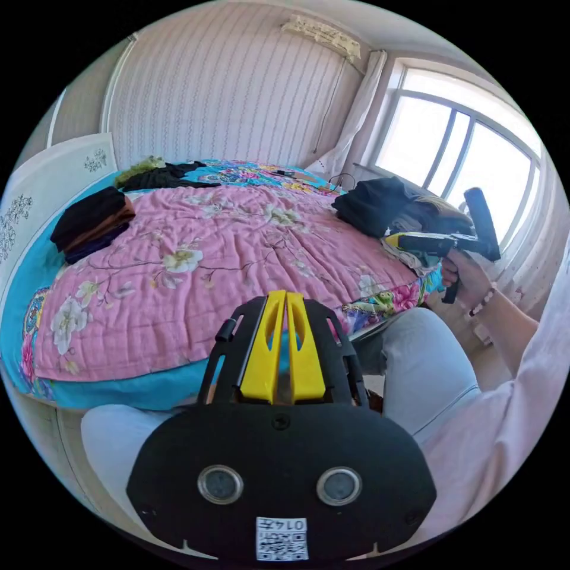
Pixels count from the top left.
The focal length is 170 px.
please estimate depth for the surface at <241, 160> 1.707 metres
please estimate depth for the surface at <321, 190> 1.286 metres
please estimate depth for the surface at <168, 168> 0.887 metres
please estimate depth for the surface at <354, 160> 1.846 metres
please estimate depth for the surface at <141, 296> 0.271 metres
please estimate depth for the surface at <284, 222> 0.642 metres
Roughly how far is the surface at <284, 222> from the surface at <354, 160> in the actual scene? 2.226 metres
